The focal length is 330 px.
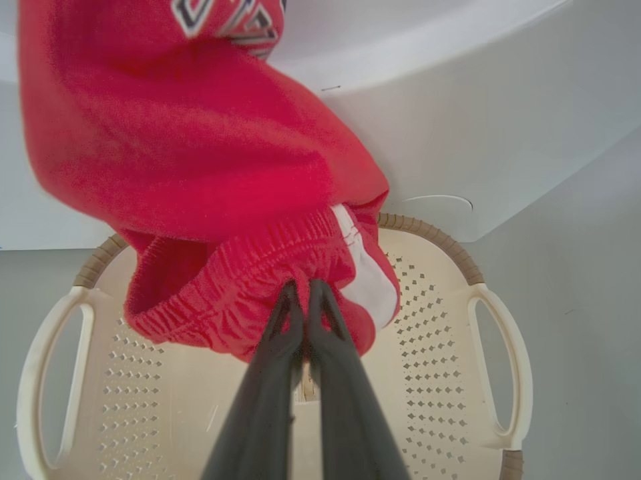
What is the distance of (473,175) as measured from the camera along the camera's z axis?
301 mm

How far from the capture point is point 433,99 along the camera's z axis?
21.0 centimetres

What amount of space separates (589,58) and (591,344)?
45.2cm

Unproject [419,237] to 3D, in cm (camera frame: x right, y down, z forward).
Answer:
(7.8, -0.1, 25.7)

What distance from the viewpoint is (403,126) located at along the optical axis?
0.23 meters

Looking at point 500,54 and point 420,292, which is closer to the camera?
point 500,54

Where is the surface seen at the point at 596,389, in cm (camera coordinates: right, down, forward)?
(39.0, 21.0, 43.6)

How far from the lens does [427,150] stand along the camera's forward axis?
26.0 centimetres

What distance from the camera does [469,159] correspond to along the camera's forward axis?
276 mm

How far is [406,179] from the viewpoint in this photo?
0.30 meters

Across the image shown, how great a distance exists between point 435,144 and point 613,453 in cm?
49.5

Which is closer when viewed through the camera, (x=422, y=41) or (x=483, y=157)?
(x=422, y=41)

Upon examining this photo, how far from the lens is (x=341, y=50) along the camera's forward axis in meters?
0.18

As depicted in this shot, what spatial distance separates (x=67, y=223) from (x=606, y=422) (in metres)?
0.70

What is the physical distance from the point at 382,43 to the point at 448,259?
155 mm

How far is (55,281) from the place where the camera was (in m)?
0.35

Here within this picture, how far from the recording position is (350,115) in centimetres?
21.5

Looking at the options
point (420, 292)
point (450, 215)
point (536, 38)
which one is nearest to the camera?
point (536, 38)

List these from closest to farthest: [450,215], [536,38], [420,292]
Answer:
[536,38]
[420,292]
[450,215]

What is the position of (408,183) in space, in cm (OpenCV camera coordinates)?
(8.2, -5.2, 30.4)

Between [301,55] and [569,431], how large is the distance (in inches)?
21.15

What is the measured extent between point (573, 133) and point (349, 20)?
202mm
